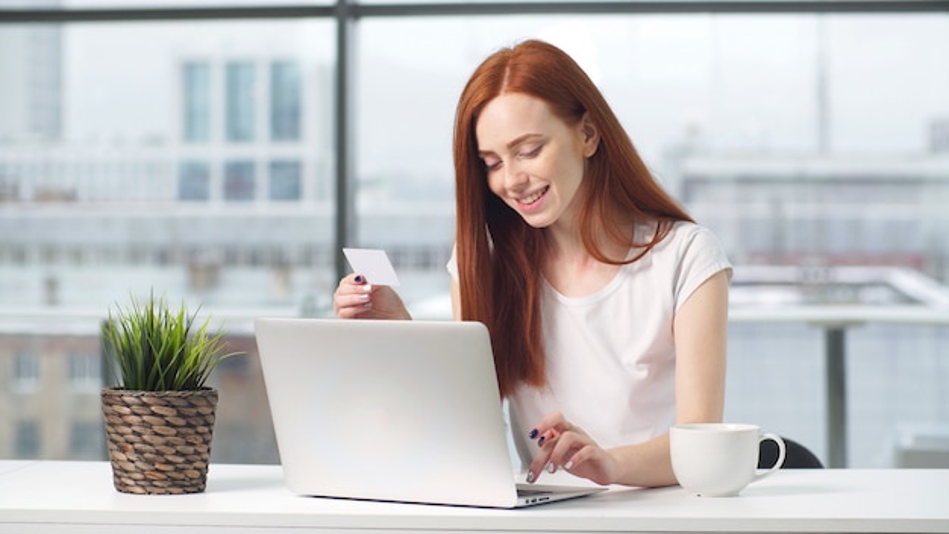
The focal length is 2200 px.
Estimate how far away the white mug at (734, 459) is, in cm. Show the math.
Edge pixels: (670, 461), (785, 458)
Real size: about 13.4 cm
Size in the image = sqrt((785 - 670)^2 + (461 - 458)^2) = 115 px
Distance from the camera = focal length * real size / size in the image = 2200 * 13.4 / 115 = 256.3 cm
